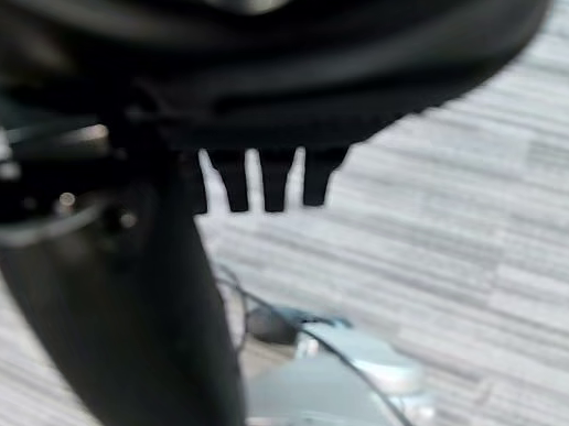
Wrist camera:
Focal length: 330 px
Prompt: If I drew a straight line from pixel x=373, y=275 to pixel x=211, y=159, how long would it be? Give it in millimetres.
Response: Best guess: 508 millimetres.

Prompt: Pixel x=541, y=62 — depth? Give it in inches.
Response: 22.7 inches or so.

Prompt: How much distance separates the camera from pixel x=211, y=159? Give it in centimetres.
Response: About 11.2 centimetres from the camera.

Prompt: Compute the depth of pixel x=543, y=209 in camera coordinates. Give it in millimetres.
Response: I'd estimate 552 millimetres.

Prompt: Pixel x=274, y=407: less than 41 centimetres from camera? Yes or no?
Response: Yes

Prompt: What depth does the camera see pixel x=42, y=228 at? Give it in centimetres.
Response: It's roughly 4.5 centimetres from the lens.

